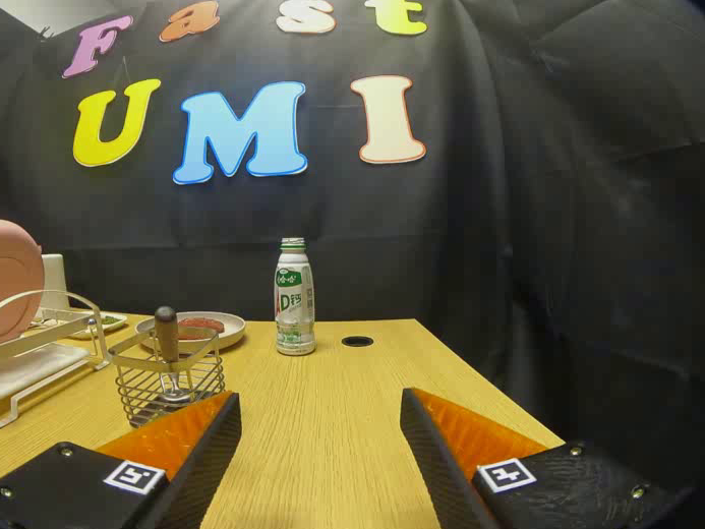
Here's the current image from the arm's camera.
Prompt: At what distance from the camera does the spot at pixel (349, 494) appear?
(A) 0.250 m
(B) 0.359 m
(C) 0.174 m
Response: (C)

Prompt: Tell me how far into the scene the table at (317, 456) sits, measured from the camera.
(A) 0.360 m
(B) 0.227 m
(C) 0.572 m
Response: (B)

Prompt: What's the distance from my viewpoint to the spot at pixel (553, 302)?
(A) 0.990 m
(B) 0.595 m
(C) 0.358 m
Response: (B)

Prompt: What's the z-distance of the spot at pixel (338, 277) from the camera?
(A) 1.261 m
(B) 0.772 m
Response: (B)

